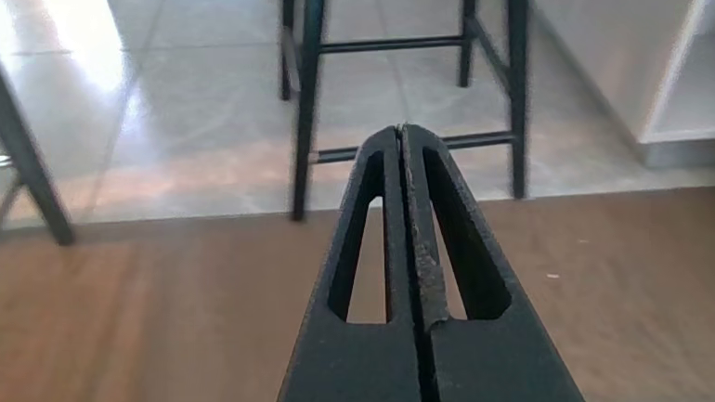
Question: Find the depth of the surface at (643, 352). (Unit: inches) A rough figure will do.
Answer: 34 in

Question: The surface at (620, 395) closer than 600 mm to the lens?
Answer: No

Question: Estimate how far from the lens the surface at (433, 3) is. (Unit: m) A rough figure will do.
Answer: 1.68 m

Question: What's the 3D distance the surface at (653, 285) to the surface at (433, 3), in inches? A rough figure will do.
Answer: 41 in

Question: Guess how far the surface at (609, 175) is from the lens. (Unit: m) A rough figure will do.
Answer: 1.14 m

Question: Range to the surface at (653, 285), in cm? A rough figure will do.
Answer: 96 cm

